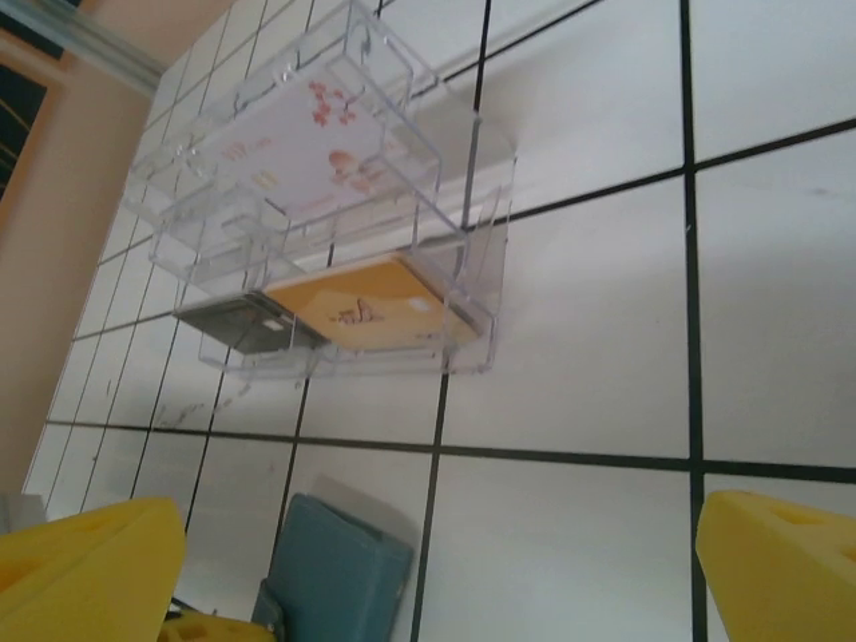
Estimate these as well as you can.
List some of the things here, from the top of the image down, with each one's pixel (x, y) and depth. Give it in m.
white card: [308, 149]; 0.205 m
dark gray card: [248, 323]; 0.283 m
teal box: [335, 575]; 0.207 m

